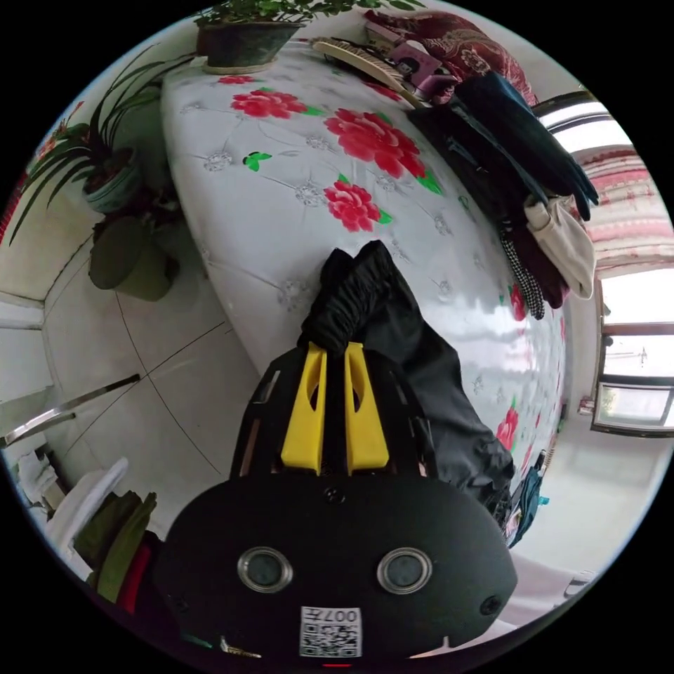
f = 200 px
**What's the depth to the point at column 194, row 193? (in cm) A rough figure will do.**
15 cm

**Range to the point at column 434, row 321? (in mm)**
270 mm

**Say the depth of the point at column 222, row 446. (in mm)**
900 mm

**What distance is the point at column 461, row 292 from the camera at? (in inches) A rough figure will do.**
12 in

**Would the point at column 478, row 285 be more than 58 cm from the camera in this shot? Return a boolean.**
false

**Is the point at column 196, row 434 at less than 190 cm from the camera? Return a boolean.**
true

